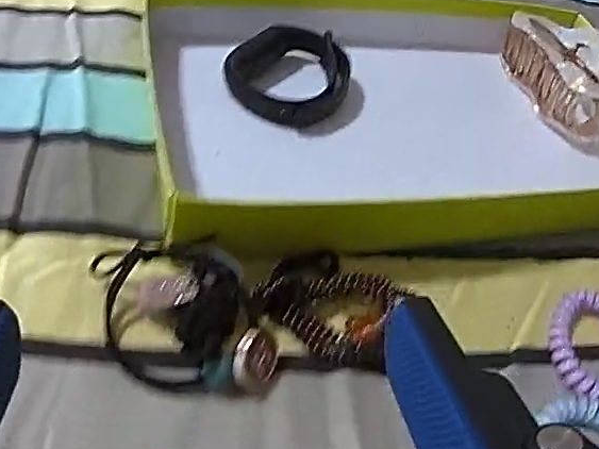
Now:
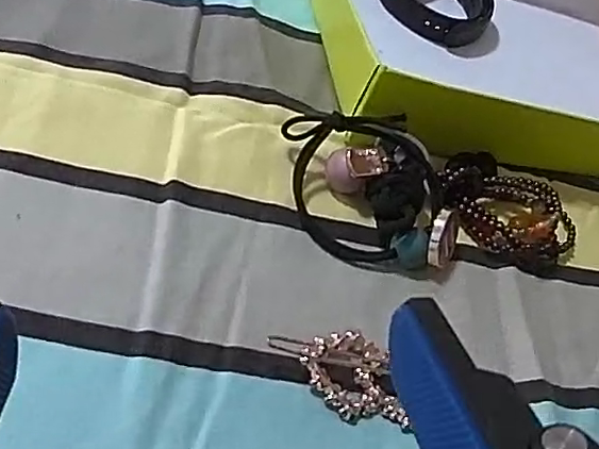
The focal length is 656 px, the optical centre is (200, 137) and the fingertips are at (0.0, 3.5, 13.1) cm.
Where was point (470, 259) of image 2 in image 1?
[296, 370]
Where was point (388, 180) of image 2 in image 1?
[194, 308]
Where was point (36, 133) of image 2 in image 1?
out of view
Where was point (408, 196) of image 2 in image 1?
[210, 323]
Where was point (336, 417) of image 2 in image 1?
out of view
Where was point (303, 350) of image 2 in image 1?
out of view
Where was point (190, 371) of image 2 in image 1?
out of view
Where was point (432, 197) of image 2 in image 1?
[246, 316]
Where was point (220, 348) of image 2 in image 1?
out of view
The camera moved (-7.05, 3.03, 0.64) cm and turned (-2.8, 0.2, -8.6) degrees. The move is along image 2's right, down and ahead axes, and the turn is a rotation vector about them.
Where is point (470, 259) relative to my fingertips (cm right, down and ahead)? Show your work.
In image 1: (296, 370)
Lens distortion: too large to triangulate
Estimated depth ≈ 20.5 cm
Right of the camera ≈ 9.1 cm
Down from the camera ≈ 4.1 cm
From the fingertips = (right, down, depth) − fingertips = (9.1, 4.1, 20.5) − (0.0, 3.5, 13.1) = (9.1, 0.6, 7.4) cm
Between the fingers? no
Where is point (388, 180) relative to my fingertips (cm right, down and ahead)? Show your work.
In image 1: (194, 308)
Lens distortion: small
Without the rotation = (194, 308) rotated by (2.8, -0.2, 8.6) degrees = (169, 271)
Parallax in x = 169 − 388 = -219 px
Pixels from centre = 169 − 200 = -31 px
Depth = (focal length × move right − pixels from centre × move ahead) / parallax = (656 × (-7.05) − (-31) × 0.64) / (-219) = (-4624.8 − (-19.84)) / (-219) = -4604.96 / (-219) = 21.0 cm
Right of the camera ≈ 6.2 cm
Down from the camera ≈ 1.4 cm
From the fingertips = (right, down, depth) − fingertips = (6.2, 1.4, 21.0) − (0.0, 3.5, 13.1) = (6.2, -2.1, 7.9) cm
Between the fingers? no
